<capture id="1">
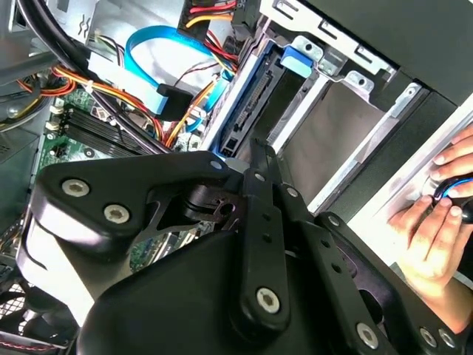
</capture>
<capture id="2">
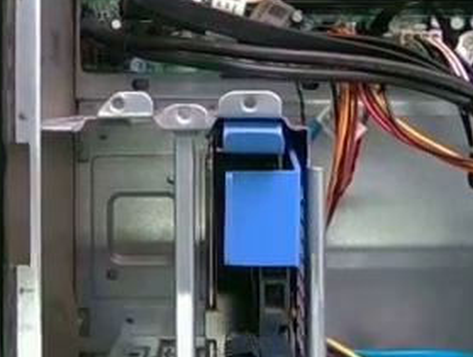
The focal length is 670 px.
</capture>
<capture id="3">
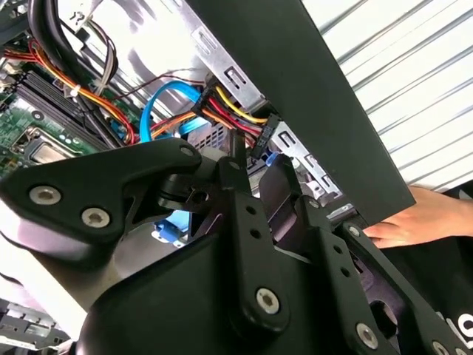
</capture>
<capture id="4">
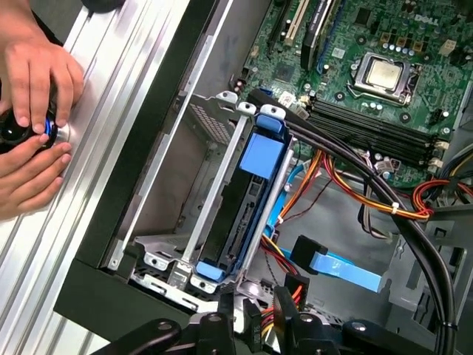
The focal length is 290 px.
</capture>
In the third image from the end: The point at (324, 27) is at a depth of 30.2 centimeters.
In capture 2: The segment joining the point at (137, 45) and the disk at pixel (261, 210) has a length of 11.0 centimeters.
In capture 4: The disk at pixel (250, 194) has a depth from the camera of 20.1 centimeters.
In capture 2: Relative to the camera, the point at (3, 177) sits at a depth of 17.1 centimeters.
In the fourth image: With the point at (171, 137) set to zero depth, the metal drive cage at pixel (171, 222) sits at 12.2 centimeters.
